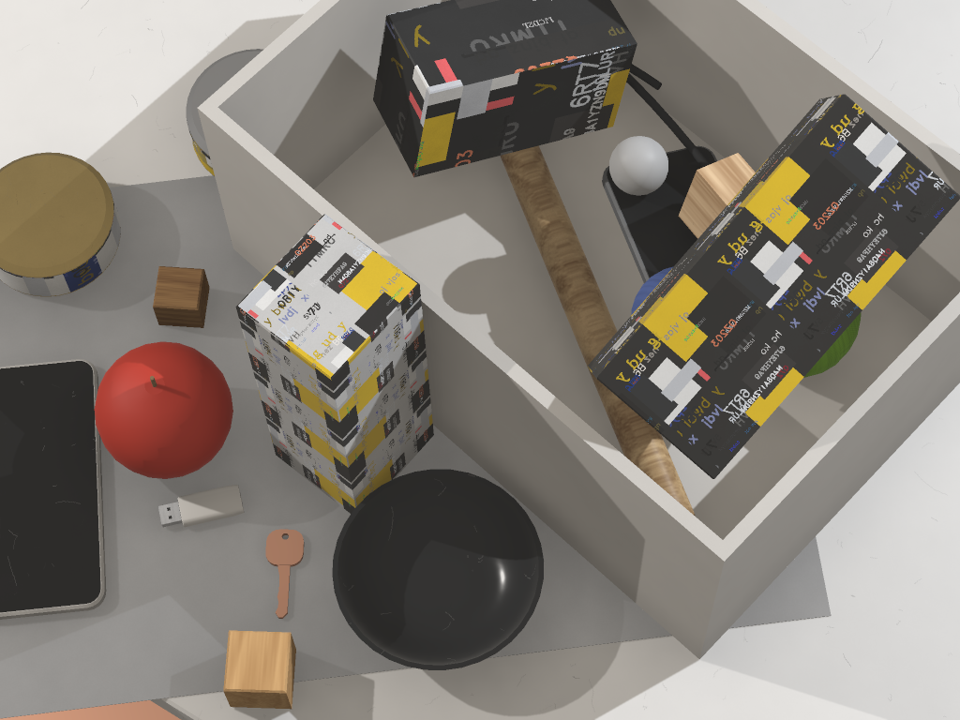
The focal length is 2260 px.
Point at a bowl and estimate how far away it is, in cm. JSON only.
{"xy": [438, 569], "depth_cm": 129.5}
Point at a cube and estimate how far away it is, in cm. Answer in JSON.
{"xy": [181, 296], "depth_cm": 134.3}
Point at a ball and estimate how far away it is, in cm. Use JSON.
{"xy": [638, 165], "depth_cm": 127.4}
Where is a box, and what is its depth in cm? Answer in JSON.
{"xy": [339, 363], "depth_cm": 112.9}
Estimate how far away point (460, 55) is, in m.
1.266
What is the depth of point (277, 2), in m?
1.459
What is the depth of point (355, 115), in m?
1.374
